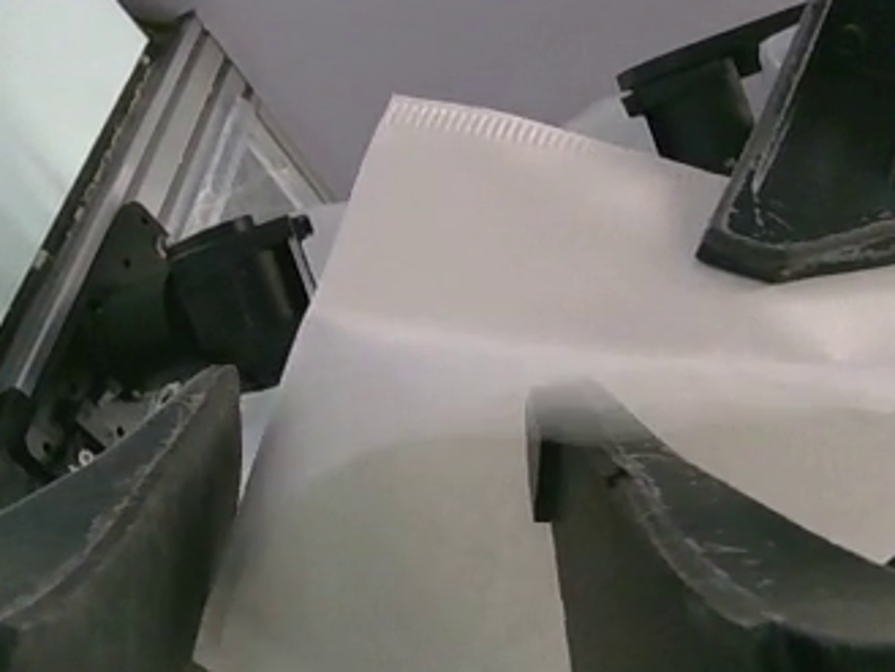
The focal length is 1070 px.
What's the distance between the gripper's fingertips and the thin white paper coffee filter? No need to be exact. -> About 1 inch.
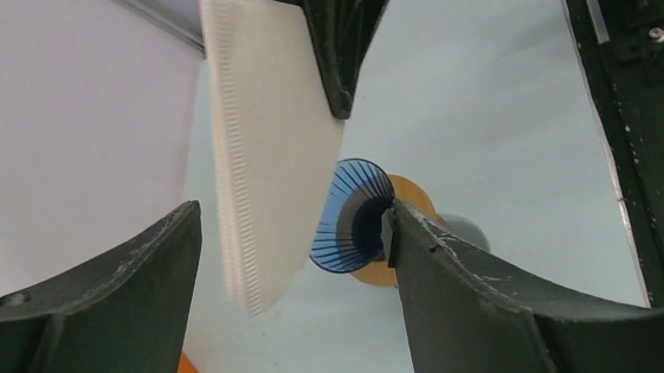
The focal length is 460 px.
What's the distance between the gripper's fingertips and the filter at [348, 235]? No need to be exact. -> About 11 inches.
